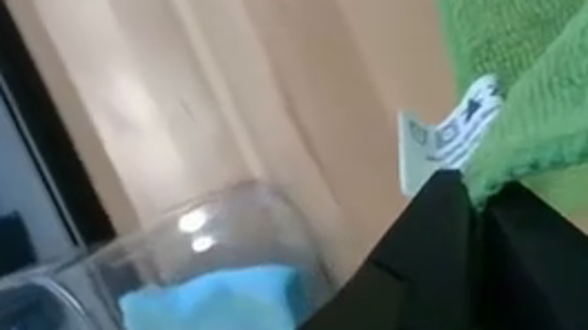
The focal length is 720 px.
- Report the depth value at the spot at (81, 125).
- 43.8 cm
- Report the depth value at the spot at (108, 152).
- 42.8 cm
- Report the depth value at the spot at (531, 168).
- 9.7 cm
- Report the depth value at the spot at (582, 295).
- 6.5 cm
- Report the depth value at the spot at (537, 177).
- 9.9 cm
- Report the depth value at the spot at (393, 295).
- 6.8 cm
